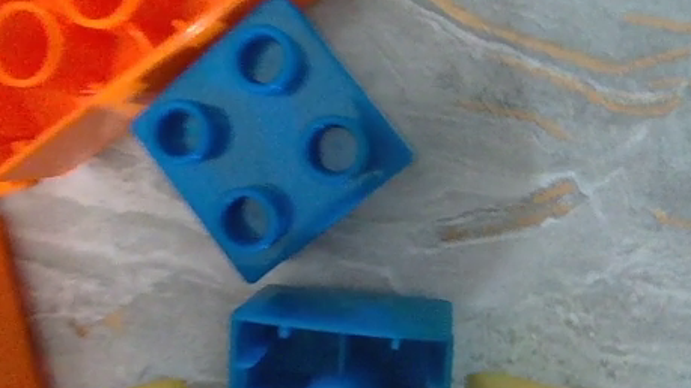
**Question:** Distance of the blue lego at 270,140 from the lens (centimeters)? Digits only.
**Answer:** 8.5

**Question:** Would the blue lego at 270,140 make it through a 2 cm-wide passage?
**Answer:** Nope

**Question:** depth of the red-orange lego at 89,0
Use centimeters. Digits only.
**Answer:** 9.0

